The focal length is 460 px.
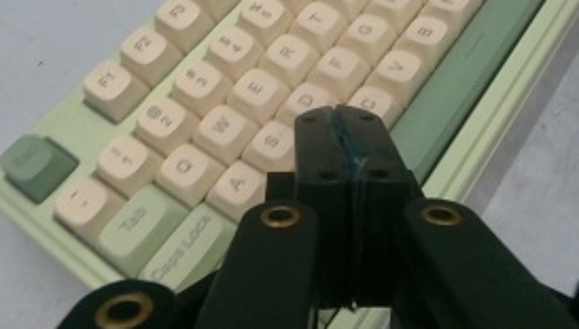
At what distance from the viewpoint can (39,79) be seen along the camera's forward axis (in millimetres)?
232

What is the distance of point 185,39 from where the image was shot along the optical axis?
17.9 centimetres

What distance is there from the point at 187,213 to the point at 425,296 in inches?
3.82

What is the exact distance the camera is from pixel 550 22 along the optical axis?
0.557 feet

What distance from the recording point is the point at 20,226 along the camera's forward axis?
0.158 meters

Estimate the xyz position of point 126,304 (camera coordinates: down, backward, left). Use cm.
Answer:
(2.0, -6.5, 2.3)

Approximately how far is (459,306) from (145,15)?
8.98 inches

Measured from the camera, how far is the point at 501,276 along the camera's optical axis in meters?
0.063

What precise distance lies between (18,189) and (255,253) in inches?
5.05

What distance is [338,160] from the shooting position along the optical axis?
0.306 feet

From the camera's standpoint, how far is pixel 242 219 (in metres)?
0.078

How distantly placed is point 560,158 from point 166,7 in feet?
0.521

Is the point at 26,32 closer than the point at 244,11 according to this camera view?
No

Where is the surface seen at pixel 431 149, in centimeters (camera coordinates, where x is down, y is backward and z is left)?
(-0.5, -14.5, -4.5)

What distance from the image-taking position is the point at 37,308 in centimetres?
17.1

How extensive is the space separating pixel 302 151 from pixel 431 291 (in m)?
0.040

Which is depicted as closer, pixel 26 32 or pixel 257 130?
pixel 257 130

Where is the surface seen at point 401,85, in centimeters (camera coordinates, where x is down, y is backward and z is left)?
(-2.7, -15.6, -3.9)

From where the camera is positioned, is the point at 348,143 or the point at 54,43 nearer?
the point at 348,143

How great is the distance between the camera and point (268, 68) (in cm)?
17.1

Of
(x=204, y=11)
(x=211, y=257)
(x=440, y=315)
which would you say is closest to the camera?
(x=440, y=315)

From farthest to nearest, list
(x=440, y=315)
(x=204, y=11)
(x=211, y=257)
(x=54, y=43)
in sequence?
(x=54, y=43) > (x=204, y=11) > (x=211, y=257) > (x=440, y=315)

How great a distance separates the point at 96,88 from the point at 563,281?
172mm
